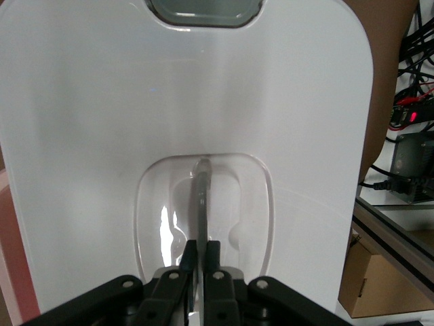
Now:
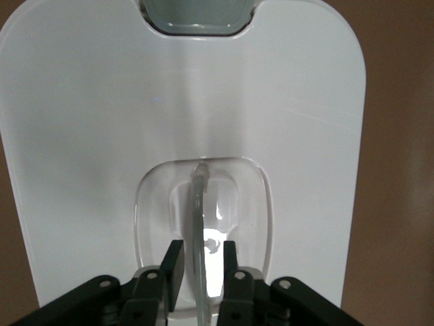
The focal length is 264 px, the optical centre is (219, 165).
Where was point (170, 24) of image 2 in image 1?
moved
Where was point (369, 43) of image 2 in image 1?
hidden
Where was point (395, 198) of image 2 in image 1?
hidden
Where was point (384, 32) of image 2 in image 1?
hidden
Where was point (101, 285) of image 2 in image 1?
on the gripper
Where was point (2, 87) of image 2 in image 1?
out of view
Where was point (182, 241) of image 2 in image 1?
on the gripper
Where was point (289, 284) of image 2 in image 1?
on the gripper
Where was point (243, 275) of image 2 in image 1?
on the gripper
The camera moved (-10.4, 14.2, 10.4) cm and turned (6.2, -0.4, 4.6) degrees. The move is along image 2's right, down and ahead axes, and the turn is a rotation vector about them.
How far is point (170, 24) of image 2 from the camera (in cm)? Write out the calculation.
Same point in image 1: it moved, so can't triangulate
Depth by eye ≈ 14.5 cm
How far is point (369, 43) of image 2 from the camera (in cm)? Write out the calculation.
Same point in image 1: hidden, so can't triangulate
Depth by eye ≈ 32.9 cm
